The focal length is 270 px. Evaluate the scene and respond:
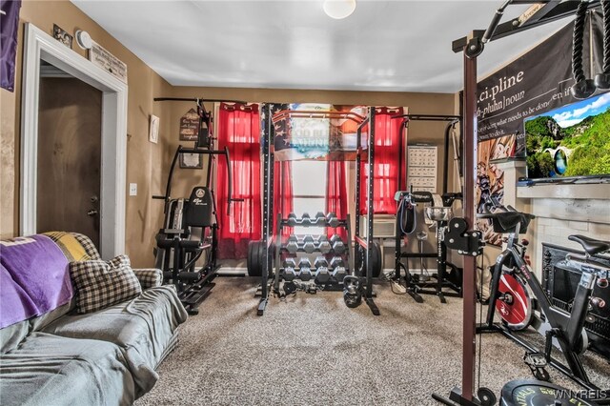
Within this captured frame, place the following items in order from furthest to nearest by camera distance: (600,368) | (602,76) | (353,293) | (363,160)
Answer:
(363,160)
(353,293)
(600,368)
(602,76)

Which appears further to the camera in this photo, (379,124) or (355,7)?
(379,124)

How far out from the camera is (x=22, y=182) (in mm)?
1816

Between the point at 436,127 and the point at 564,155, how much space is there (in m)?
2.04

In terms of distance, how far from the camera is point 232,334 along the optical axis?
2.26m

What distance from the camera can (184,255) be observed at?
334 cm

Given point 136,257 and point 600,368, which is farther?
point 136,257

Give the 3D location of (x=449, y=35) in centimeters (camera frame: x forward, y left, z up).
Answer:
(256, -137, 159)

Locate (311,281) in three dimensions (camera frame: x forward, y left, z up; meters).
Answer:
(3.60, -0.08, -1.05)

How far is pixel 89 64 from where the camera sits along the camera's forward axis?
2355mm

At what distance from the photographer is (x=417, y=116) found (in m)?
3.53

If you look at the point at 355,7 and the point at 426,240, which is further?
the point at 426,240

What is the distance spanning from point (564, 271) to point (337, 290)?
2.13m

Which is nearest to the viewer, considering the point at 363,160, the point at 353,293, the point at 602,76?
the point at 602,76

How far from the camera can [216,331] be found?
2322 millimetres

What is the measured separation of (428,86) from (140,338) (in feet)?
13.8

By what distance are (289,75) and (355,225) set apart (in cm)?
223

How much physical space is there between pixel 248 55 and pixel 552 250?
3.53 metres

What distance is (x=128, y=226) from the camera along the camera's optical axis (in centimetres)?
297

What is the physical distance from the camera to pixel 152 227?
3479 mm

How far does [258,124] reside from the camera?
151 inches

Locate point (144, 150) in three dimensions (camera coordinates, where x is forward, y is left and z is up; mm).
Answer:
(3256, 1944, 640)

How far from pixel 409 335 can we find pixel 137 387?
1.96 meters
